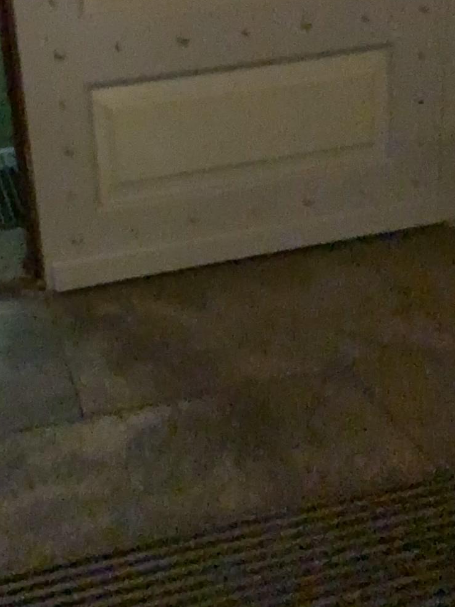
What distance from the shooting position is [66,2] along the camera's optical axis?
8.89ft

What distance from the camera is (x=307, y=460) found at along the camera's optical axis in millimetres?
2267

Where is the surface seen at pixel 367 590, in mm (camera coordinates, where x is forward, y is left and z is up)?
(1912, -260, -534)

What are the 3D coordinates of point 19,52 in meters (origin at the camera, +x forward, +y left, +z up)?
(2.73, 0.60, 0.72)

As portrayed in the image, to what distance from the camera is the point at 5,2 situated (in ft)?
8.77

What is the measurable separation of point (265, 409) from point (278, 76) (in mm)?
1127

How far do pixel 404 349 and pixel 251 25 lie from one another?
107 centimetres

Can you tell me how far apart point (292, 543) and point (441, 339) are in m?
0.93

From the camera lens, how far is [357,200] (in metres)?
3.29

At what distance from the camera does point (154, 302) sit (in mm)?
2975

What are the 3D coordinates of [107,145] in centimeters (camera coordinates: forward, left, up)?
(295, 37, 48)

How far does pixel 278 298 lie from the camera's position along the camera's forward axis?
2.98m

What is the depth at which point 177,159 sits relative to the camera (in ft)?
9.96

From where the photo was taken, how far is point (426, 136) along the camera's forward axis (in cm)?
327

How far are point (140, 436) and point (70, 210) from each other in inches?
35.9

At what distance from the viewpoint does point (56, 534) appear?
2.06 metres
